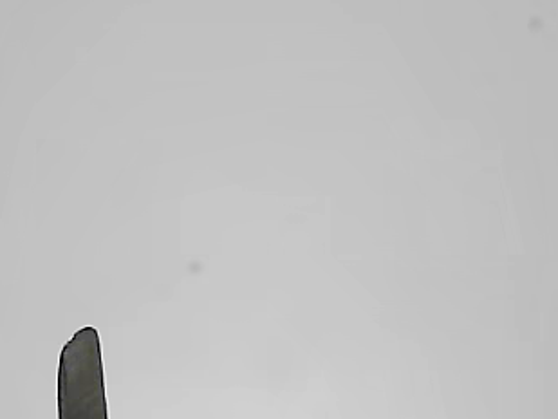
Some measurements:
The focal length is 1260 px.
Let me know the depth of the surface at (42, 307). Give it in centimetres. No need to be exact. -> 30 cm.
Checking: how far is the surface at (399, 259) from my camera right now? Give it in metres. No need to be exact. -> 0.31 m.
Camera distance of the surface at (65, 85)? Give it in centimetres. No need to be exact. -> 33 cm.
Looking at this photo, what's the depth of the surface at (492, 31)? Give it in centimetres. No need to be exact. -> 34 cm.
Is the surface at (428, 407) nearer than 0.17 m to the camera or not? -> No.
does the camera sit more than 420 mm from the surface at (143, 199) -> No.
